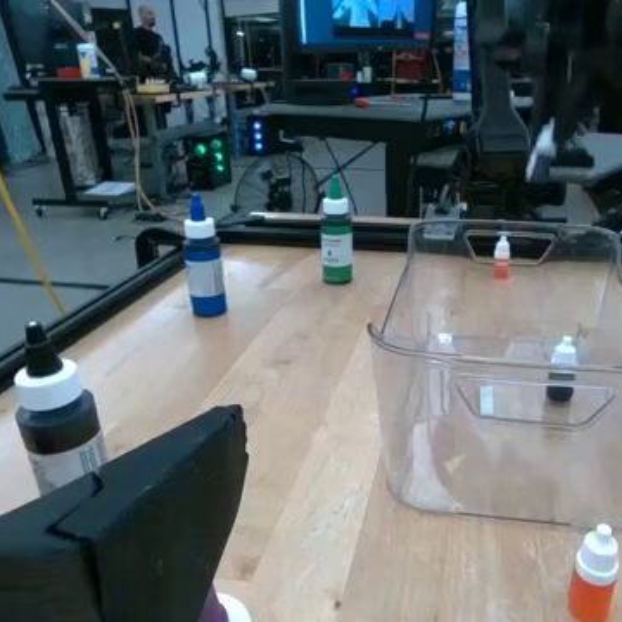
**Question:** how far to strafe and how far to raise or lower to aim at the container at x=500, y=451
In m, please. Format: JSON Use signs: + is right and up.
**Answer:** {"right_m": 0.044, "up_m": -0.101}

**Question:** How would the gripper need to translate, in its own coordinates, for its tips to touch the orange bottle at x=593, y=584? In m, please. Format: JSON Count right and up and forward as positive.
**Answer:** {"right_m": 0.077, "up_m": -0.133, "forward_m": 0.087}

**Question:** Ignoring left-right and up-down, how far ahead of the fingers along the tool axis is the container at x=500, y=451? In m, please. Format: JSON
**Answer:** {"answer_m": 0.140}

